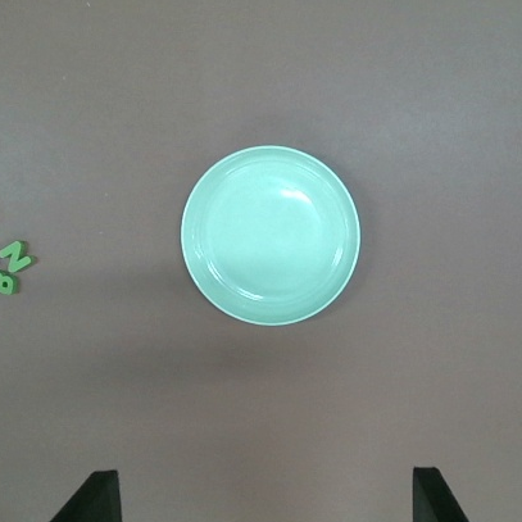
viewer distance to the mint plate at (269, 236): 57.1 centimeters
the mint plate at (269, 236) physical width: 20.0 centimeters
